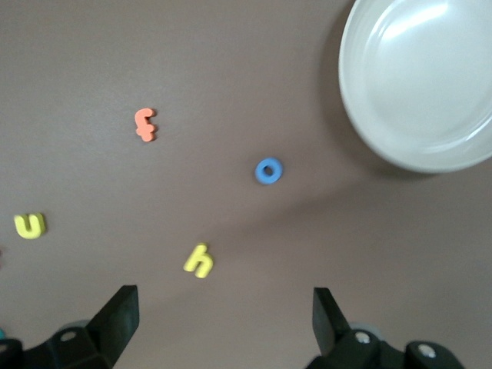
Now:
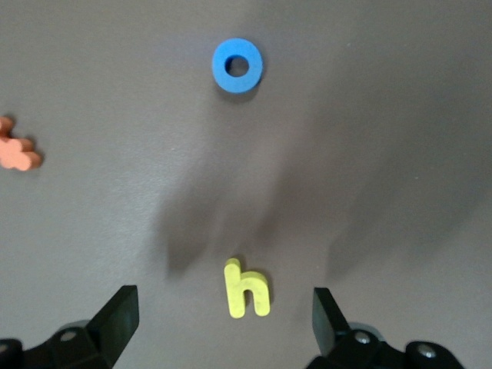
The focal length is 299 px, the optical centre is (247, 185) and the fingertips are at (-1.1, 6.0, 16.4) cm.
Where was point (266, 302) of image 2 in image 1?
[206, 271]
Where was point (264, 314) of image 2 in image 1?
[201, 277]
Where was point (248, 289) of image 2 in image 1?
[201, 261]
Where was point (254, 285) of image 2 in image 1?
[205, 261]
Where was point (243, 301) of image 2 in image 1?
[194, 265]
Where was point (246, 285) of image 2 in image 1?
[201, 259]
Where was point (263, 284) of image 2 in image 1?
[210, 262]
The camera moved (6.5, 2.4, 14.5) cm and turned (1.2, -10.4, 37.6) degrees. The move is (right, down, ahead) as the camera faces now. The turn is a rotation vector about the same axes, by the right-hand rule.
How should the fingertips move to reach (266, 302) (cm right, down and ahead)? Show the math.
Same point in image 1: (206, 271)
Lens distortion: small
Corrected for the turn = (206, 271) rotated by (-1.2, 10.4, -37.6) degrees = (320, 268)
Shift in x = 320 - 266 = 54 px
Pixels from centre = 320 - 247 = 73 px
Depth = (focal length * move right - pixels from centre * move ahead) / shift = (299 * 6.5 - 73 * 14.5) / 54 = (1943.5 - 1058.5) / 54 = 885 / 54 = 16.4 cm
Right of the camera = (x - centre x) * depth / focal length = (266 - 247) * 16.4 / 299 = 1.0 cm
Down from the camera = (y - centre y) * depth / focal length = (302 - 185) * 16.4 / 299 = 6.4 cm
Offset = (right, down, depth) - fingertips = (1.0, 6.4, 16.4) - (-1.1, 6.0, 16.4) = (2.1, 0.4, 0.0) cm
If I closed now, would that point be between the fingertips? maybe
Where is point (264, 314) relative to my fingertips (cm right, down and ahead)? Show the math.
Same point in image 1: (201, 277)
Lens distortion: small
Corrected for the turn = (201, 277) rotated by (-1.2, 10.4, -37.6) degrees = (320, 276)
Shift in x = 320 - 264 = 56 px
Pixels from centre = 320 - 247 = 73 px
Depth = (focal length * move right - pixels from centre * move ahead) / shift = (299 * 6.5 - 73 * 14.5) / 56 = (1943.5 - 1058.5) / 56 = 885 / 56 = 15.8 cm
Right of the camera = (x - centre x) * depth / focal length = (264 - 247) * 15.8 / 299 = 0.9 cm
Down from the camera = (y - centre y) * depth / focal length = (314 - 185) * 15.8 / 299 = 6.8 cm
Offset = (right, down, depth) - fingertips = (0.9, 6.8, 15.8) - (-1.1, 6.0, 16.4) = (2.0, 0.8, -0.6) cm
If I closed now, would that point be between the fingertips? yes
